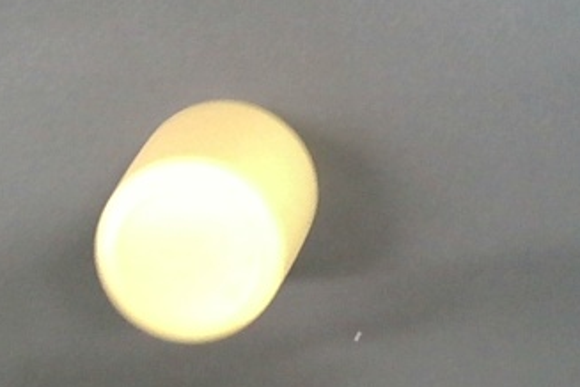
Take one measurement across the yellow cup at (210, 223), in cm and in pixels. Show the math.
Actual span ≈ 5.7 cm
Edge pixels: (125, 172), (288, 270)
Apparent span = √((288 − 125)² + (270 − 172)²) = 190 px
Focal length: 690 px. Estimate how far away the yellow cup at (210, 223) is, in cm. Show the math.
Depth = focal length × actual span ÷ apparent span = 690 × 5.7 ÷ 190 = 20.7 cm
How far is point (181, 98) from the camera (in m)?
0.277
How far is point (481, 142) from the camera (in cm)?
27.6
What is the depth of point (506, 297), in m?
0.289
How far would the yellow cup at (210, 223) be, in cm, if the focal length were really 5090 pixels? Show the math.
Depth = focal length × actual span ÷ apparent span = 5090 × 5.7 ÷ 190 = 152.7 cm
